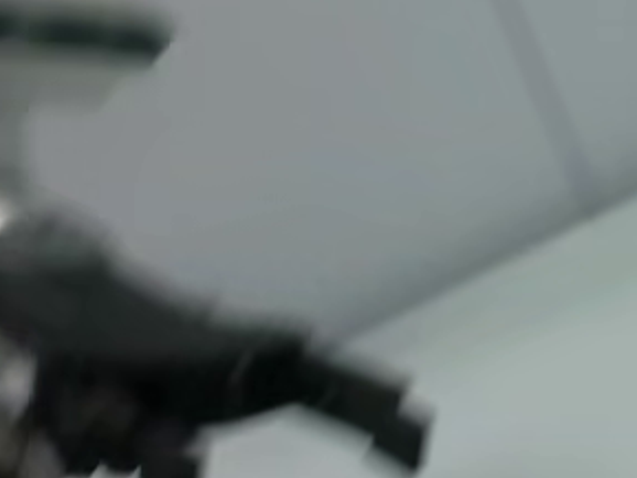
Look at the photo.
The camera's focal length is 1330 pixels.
Input: Estimate how far the spot at pixel [221, 219] lies from the spot at pixel [435, 144] in the physical scene. Measure in mm. Roughly is fine.
Output: about 144 millimeters
Input: From the camera, how far is the spot at pixel [536, 60]? Measure in mm. Roughly is fine.
Output: about 847 millimeters
Input: distance from camera to the spot at pixel [435, 144]? Measure in mm. Roughly is fine.
Output: about 854 millimeters
Input: Estimate the true distance between the spot at pixel [150, 170] and the spot at pixel [378, 214]. Measure in mm. Roughly is fine.
Output: about 145 millimeters
